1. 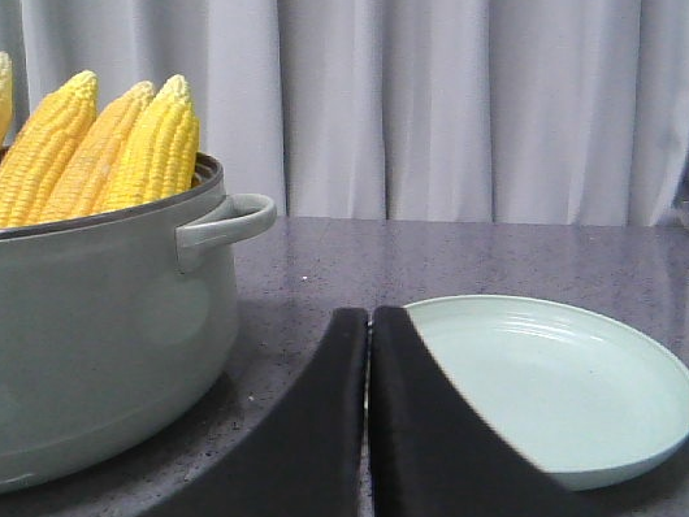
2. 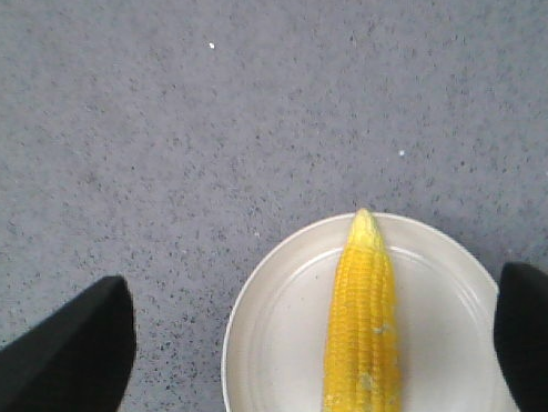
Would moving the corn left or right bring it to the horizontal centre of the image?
left
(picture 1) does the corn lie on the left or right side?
left
